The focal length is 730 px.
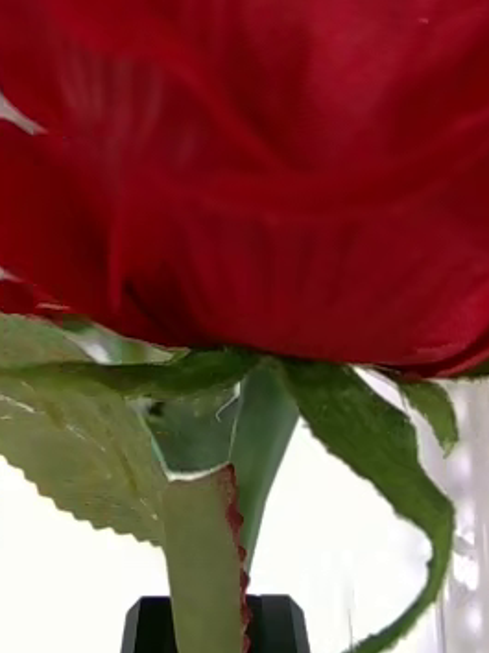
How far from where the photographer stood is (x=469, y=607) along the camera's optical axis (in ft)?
1.16

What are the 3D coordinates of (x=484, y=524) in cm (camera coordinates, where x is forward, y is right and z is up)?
(34.3, 10.8, -8.8)

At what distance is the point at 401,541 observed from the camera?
1.108 ft

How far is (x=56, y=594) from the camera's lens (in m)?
0.30

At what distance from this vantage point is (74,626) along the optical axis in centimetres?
30.1

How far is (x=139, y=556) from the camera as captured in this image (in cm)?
30.4

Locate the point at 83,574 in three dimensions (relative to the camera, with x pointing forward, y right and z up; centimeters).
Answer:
(29.9, -6.5, -10.0)

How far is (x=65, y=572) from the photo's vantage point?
0.973 ft

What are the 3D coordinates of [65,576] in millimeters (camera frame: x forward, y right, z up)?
(297, -72, -100)

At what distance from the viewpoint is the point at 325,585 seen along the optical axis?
0.33 m

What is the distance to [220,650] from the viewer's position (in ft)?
0.32

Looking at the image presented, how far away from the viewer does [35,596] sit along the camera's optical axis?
11.56 inches
